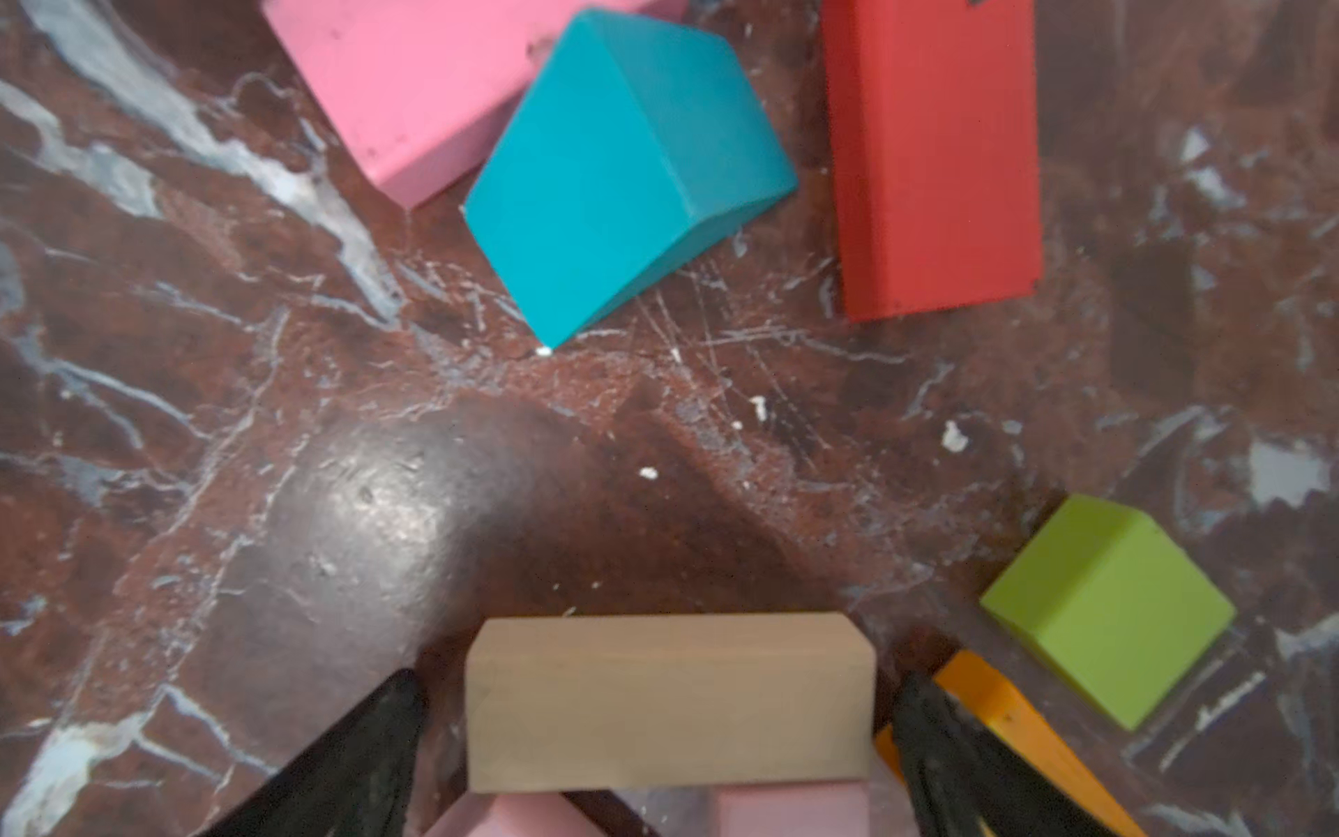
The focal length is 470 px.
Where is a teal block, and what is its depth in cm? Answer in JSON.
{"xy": [623, 166], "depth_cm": 6.6}
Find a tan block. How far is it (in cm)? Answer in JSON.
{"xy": [665, 702], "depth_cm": 8.8}
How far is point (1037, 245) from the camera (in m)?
0.08
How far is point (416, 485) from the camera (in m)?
0.09
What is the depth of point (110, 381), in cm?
8.9
